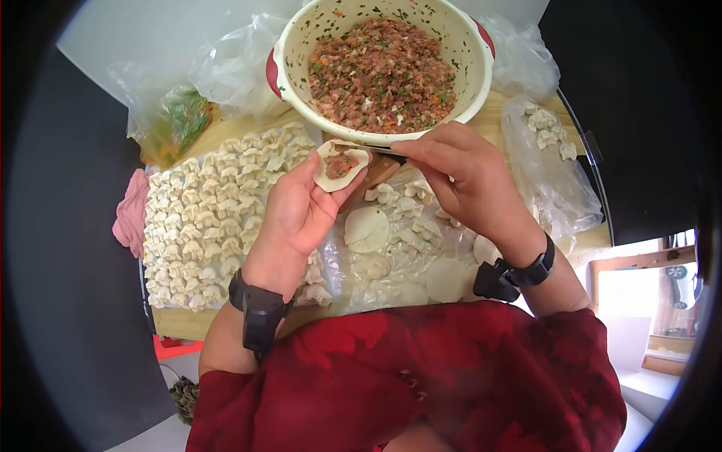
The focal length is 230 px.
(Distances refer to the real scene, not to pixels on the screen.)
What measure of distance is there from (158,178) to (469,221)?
0.584 meters

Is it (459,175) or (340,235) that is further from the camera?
(340,235)

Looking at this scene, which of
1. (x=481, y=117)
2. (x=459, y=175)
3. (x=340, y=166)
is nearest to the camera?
(x=459, y=175)

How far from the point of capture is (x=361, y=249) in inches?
13.44

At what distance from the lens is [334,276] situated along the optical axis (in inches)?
12.61

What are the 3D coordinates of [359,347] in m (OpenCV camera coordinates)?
(-0.001, 0.120, 0.207)

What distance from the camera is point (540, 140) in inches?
13.17

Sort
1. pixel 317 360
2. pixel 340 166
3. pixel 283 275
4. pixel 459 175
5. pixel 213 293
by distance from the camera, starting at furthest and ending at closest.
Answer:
pixel 213 293, pixel 340 166, pixel 283 275, pixel 317 360, pixel 459 175

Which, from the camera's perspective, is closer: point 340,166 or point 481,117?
point 340,166

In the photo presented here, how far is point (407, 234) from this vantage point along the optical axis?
1.050 feet

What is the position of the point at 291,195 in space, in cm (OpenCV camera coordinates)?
(-6.7, -3.0, 21.8)

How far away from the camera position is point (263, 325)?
0.573ft

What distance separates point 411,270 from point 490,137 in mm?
279

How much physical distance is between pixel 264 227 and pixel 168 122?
0.420 meters

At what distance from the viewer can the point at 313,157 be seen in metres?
0.249

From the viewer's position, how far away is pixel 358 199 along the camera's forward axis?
34.3cm

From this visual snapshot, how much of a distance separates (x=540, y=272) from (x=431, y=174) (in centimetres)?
16.2

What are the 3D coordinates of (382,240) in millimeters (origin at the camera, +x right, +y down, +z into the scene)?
(34, 21, 343)

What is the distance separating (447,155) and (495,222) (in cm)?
7.2

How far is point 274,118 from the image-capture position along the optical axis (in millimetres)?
394

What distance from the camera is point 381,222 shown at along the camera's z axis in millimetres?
341

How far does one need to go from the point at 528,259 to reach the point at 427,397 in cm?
16.4

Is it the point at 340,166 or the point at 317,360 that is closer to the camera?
the point at 317,360
